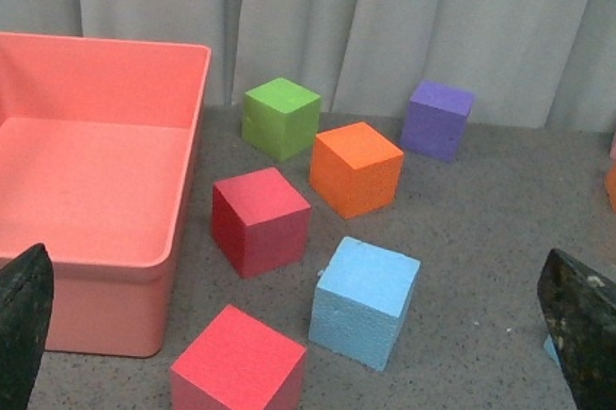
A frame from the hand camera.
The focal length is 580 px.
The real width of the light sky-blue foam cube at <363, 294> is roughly 6.0 cm.
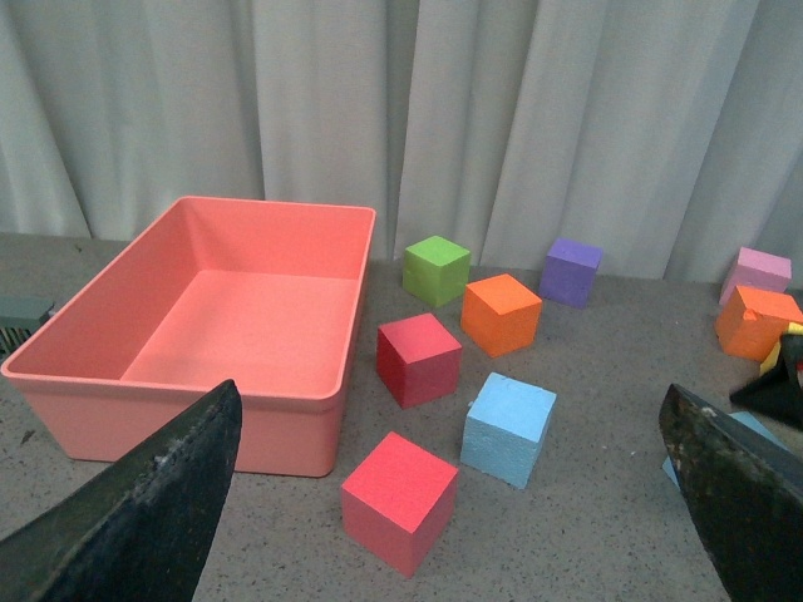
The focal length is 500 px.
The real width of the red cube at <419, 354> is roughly 8.8 cm.
